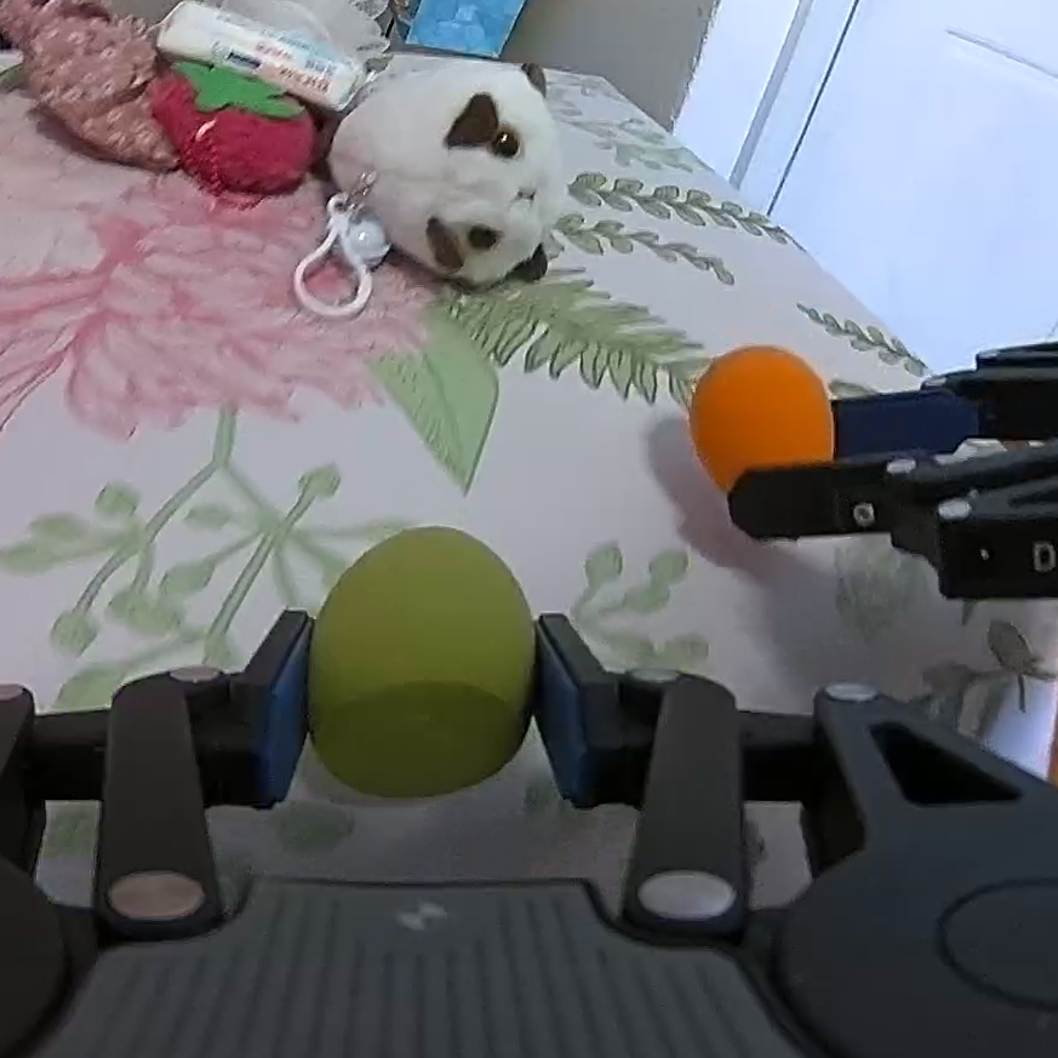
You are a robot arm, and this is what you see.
Suppose a detector swapped the horizontal pixel positions of the strawberry plush and the white plush cat, with x growing rightward. Would the x-value it gives the white plush cat be too large or too small?
[1] too small
[2] too large

1

If the photo is rotated 90 degrees clockwise, which ends up farther right: the green egg-shaped sponge at (x=421, y=658) or the white plush cat?
[1] the white plush cat
[2] the green egg-shaped sponge

1

Suppose the tissue pack and the green egg-shaped sponge at (x=421, y=658) were aligned directly in front of the lens, one behind the other. Which would hide the other, the tissue pack or the green egg-shaped sponge at (x=421, y=658)?
[1] the tissue pack
[2] the green egg-shaped sponge

2

Measuring each object's horizontal distance from the right edge of the image, which is closer, the tissue pack or the orange sponge at (x=760, y=413)?
[1] the orange sponge
[2] the tissue pack

1

Cropping steadily from the right border, which object starts losing pixels first: the strawberry plush or the white plush cat?
[1] the strawberry plush
[2] the white plush cat

2

Does reaching the white plush cat with the camera take a longer move than reaching the green egg-shaped sponge at (x=421, y=658)?
[1] no
[2] yes

2

